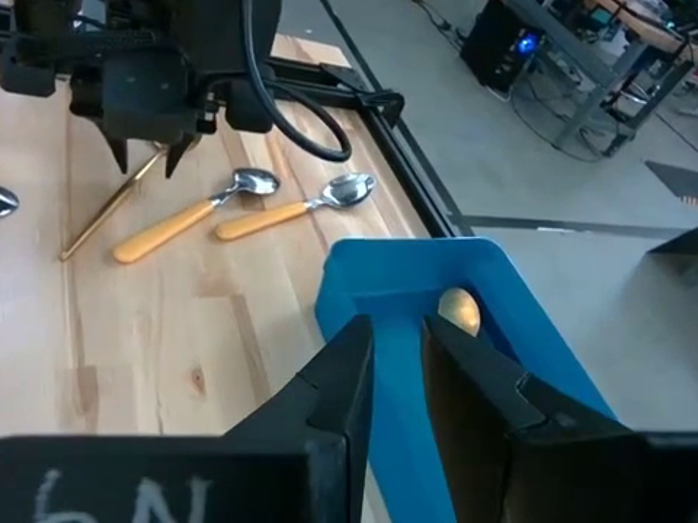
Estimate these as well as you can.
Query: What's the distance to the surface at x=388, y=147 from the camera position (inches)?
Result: About 23.9 in from the camera.
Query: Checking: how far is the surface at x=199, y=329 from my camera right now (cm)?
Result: Close to 35.4 cm.
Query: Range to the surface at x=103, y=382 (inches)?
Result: It's roughly 12.0 in from the lens.
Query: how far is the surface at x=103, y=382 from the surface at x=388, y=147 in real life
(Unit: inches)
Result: The distance is about 16.9 in.
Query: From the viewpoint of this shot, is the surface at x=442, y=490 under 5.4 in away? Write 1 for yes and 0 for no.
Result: 0
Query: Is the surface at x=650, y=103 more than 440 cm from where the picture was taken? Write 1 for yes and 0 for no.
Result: 0
